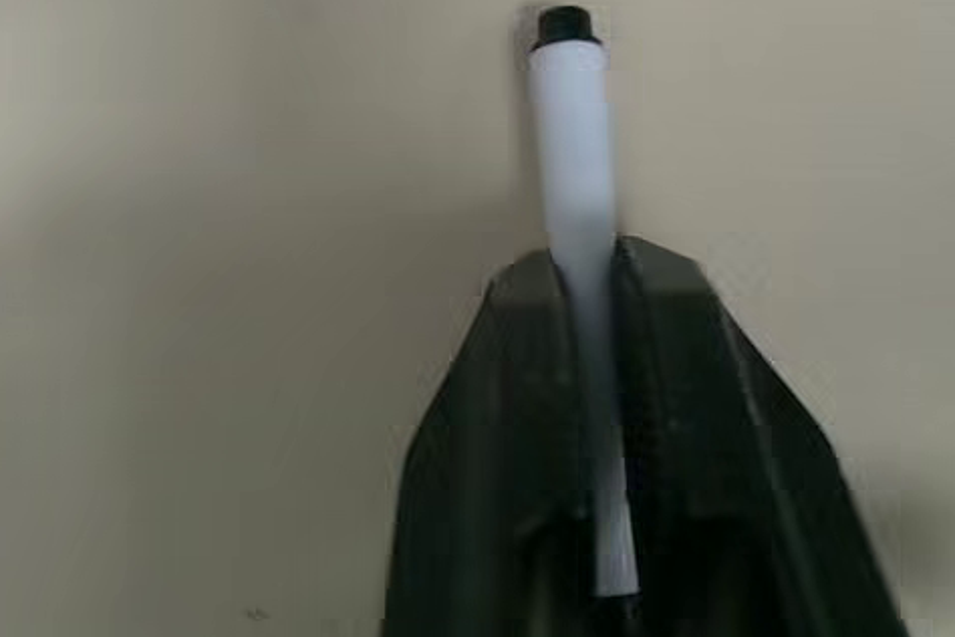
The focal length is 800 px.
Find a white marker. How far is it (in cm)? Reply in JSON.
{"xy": [569, 59], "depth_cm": 10.0}
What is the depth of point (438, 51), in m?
0.108
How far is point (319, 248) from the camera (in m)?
0.105
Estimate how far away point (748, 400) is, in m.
0.066
